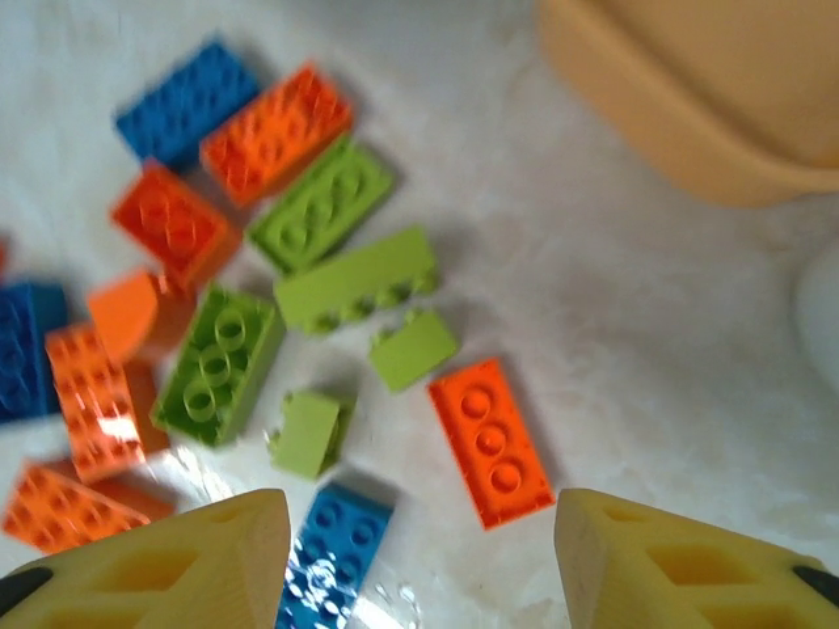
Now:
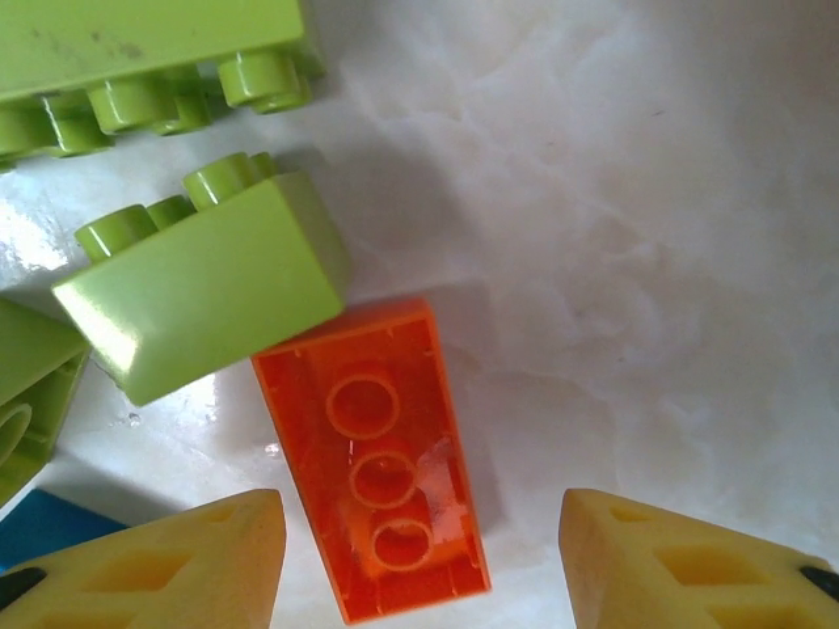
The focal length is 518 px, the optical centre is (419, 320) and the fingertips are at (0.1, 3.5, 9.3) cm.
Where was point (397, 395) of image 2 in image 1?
[488, 397]
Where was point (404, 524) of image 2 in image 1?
[503, 468]
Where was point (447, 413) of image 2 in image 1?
[511, 402]
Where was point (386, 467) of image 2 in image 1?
[490, 438]
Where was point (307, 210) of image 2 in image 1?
[441, 322]
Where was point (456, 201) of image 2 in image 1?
[500, 316]
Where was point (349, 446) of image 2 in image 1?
[471, 425]
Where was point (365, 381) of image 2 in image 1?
[474, 397]
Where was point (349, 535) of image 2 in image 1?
[478, 475]
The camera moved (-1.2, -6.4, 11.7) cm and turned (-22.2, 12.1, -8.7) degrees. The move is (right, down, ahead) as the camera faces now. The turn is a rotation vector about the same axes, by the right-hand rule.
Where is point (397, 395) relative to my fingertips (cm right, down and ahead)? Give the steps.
Match in image 1: (488, 397)
Lens distortion: small
With the camera's turn undone = (488, 397) rotated by (22.2, -12.1, 8.7) degrees = (380, 195)
Disparity in y = 195 - 395 = -200 px
Pixels from centre = 195 - 320 = -125 px
Depth = (focal length * move down - pixels from centre * move ahead) / disparity = (518 * (-6.4) - (-125) * 11.7) / (-200) = (-3315.2 - (-1462.5)) / (-200) = -1852.7 / (-200) = 9.3 cm
Right of the camera = (x - centre x) * depth / focal length = (397 - 419) * 9.3 / 518 = -0.4 cm
Down from the camera = (y - centre y) * depth / focal length = (395 - 320) * 9.3 / 518 = 1.3 cm
Offset = (right, down, depth) - fingertips = (-0.4, 1.3, 9.3) - (0.1, 3.5, 9.3) = (-0.5, -2.2, 0.0) cm
Between the fingers? no
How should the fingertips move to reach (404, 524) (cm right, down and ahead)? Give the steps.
Match in image 1: (503, 468)
Lens distortion: small
With the camera's turn undone = (503, 468) rotated by (22.2, -12.1, 8.7) degrees = (384, 265)
Disparity in y = 265 - 524 = -259 px
Pixels from centre = 265 - 320 = -55 px
Depth = (focal length * move down - pixels from centre * move ahead) / disparity = (518 * (-6.4) - (-55) * 11.7) / (-259) = (-3315.2 - (-643.5)) / (-259) = -2671.7 / (-259) = 10.3 cm
Right of the camera = (x - centre x) * depth / focal length = (404 - 419) * 10.3 / 518 = -0.3 cm
Down from the camera = (y - centre y) * depth / focal length = (524 - 320) * 10.3 / 518 = 4.1 cm
Offset = (right, down, depth) - fingertips = (-0.3, 4.1, 10.3) - (0.1, 3.5, 9.3) = (-0.4, 0.6, 1.0) cm
Between the fingers? maybe
